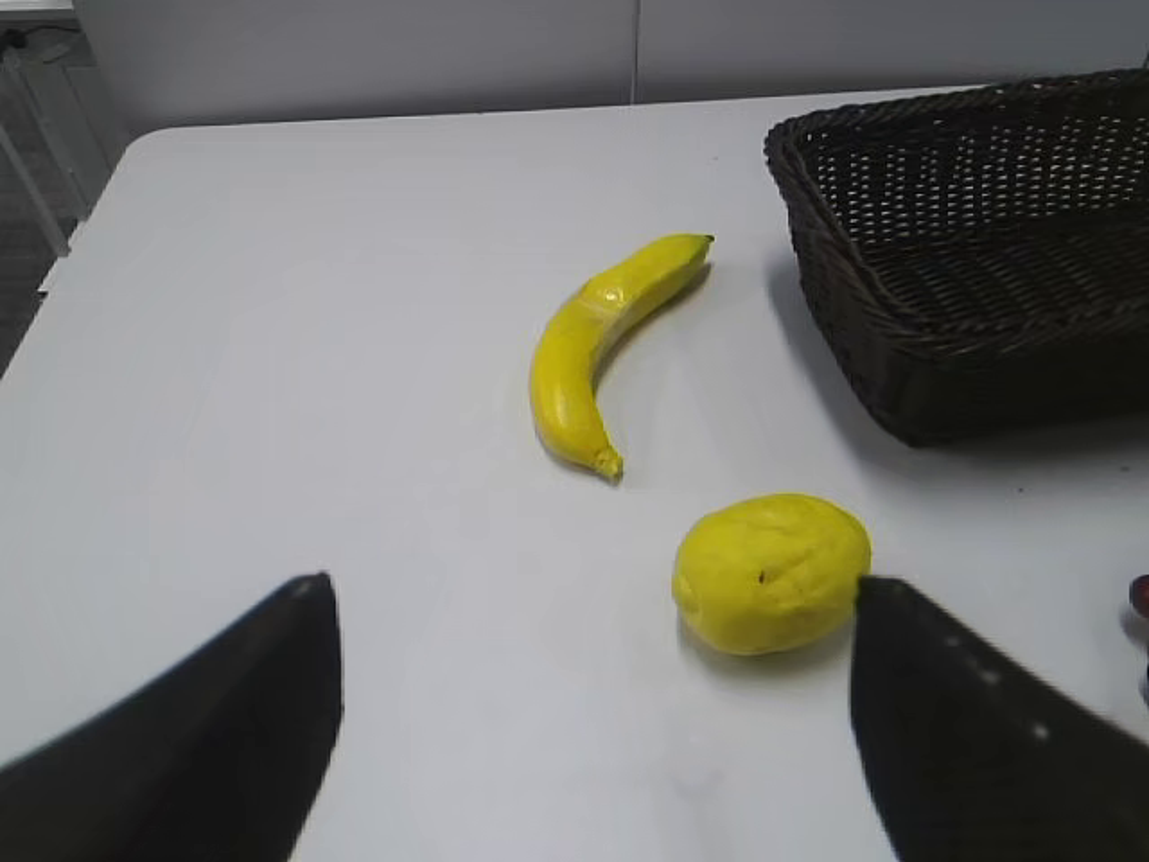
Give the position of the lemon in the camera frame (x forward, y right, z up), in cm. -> (35.5, 7.8, -6.9)
